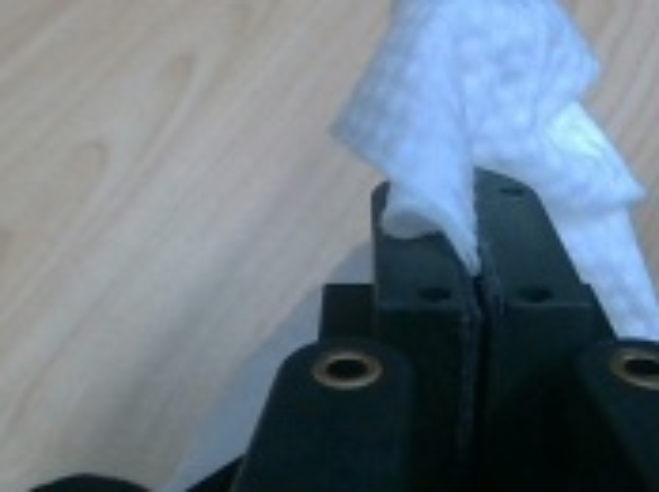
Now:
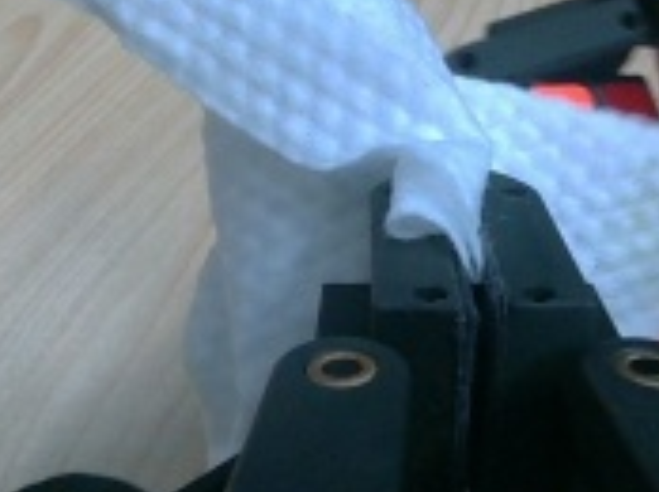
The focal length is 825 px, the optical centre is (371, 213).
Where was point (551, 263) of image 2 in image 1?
on the gripper
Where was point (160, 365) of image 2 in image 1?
hidden
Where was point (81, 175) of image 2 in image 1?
[236, 225]
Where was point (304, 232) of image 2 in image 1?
hidden
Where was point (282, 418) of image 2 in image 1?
on the gripper
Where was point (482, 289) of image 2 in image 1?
on the gripper
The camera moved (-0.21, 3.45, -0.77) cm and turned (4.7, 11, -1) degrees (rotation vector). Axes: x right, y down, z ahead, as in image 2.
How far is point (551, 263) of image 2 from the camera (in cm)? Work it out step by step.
In image 1: it moves with the camera, so can't triangulate
Depth ≈ 8.4 cm
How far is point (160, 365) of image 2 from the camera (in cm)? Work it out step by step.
In image 1: hidden, so can't triangulate
Depth ≈ 21.6 cm
